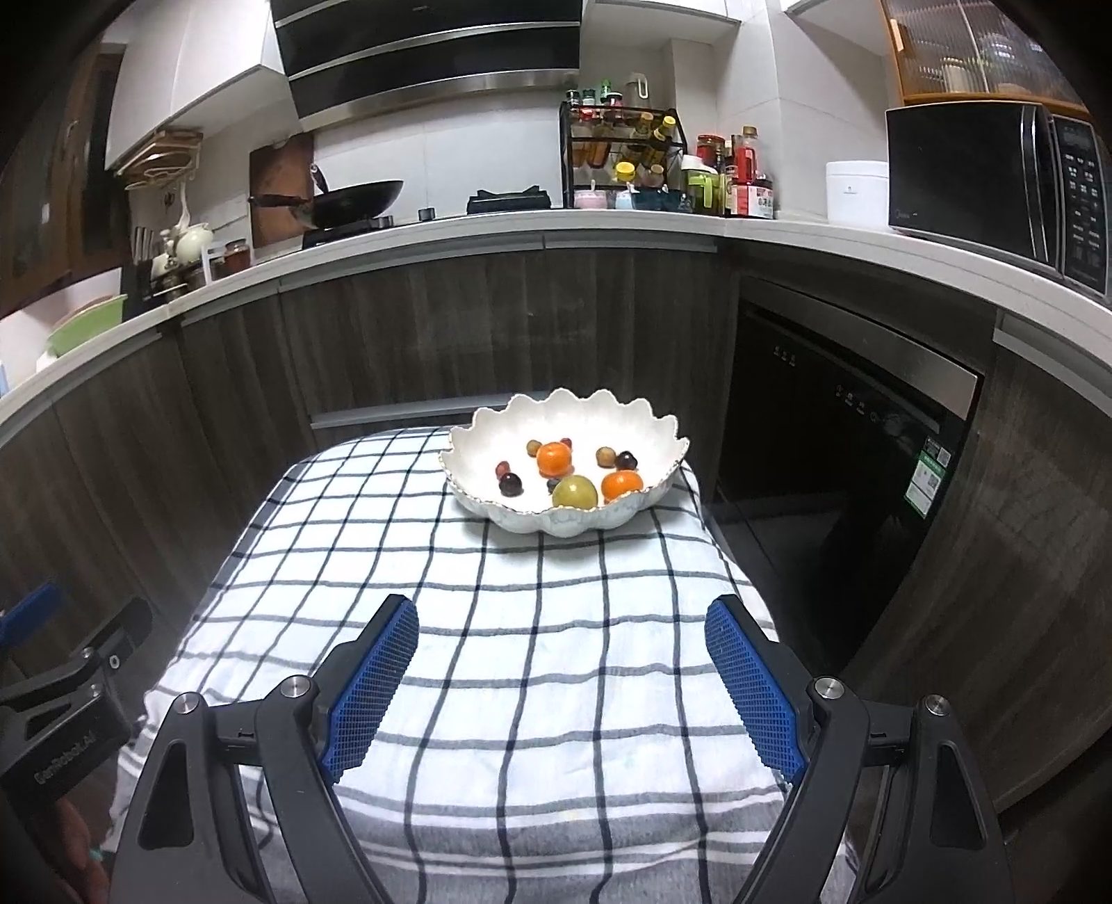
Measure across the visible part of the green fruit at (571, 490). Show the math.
Real size: about 4.4 cm
Edges: (554, 488), (597, 494)
Size in the image = sqrt((597 - 554)^2 + (494 - 488)^2) = 43 px
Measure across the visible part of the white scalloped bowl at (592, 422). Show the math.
Real size: about 27.4 cm
Edges: (440, 458), (679, 466)
Size in the image = sqrt((679 - 440)^2 + (466 - 458)^2) = 239 px
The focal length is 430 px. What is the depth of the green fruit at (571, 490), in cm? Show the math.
Depth = focal length * real size / size in the image = 430 * 4.4 / 43 = 44.0 cm
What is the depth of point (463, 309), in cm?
80.9
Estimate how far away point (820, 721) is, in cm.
6.2
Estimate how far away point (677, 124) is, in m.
0.859
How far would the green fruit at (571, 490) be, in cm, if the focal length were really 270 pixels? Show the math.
Depth = focal length * real size / size in the image = 270 * 4.4 / 43 = 27.6 cm
